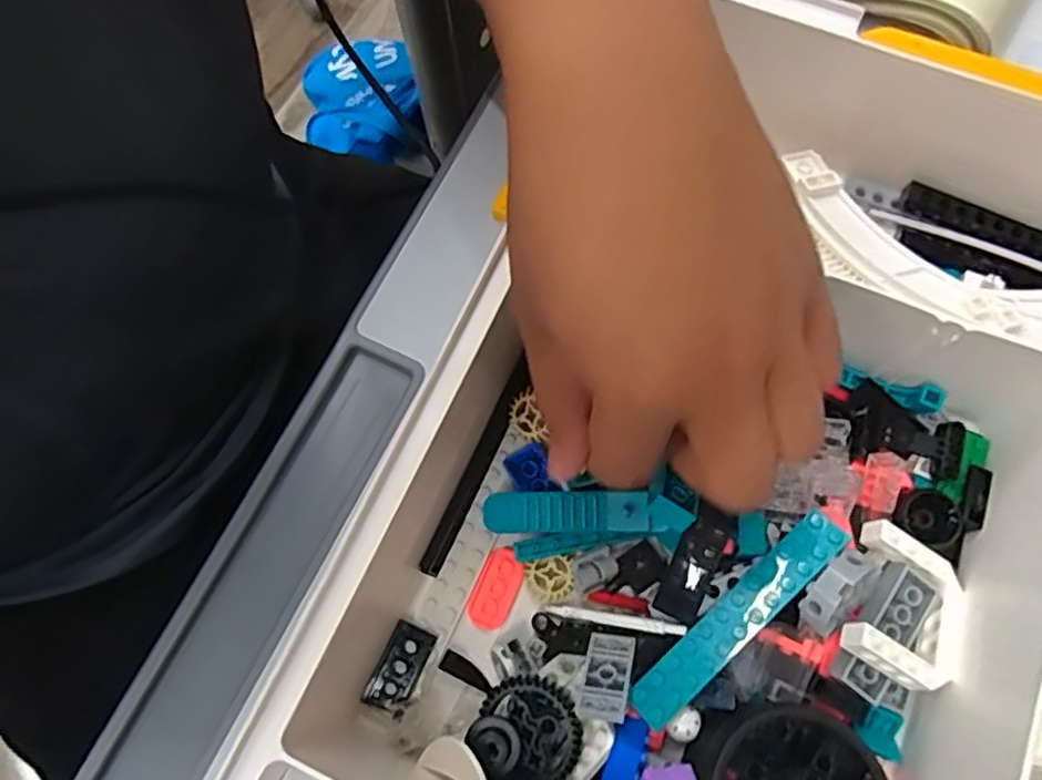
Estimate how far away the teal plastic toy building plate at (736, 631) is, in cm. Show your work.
Endpoints: (639, 714), (833, 522)
Physical size ~ 9.5 cm
Apparent size = sqrt((833 - 639)**2 + (714 - 522)**2) = 273 px
Focal length ~ 710 px
Depth = focal length * physical size / apparent size = 710 * 9.5 / 273 = 24.7 cm
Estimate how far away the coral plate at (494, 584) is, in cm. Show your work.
Endpoints: (513, 549), (478, 628)
Physical size ~ 3.4 cm
Apparent size = sqrt((513 - 478)**2 + (628 - 549)**2) = 86 px
Depth = focal length * physical size / apparent size = 710 * 3.4 / 86 = 28.1 cm
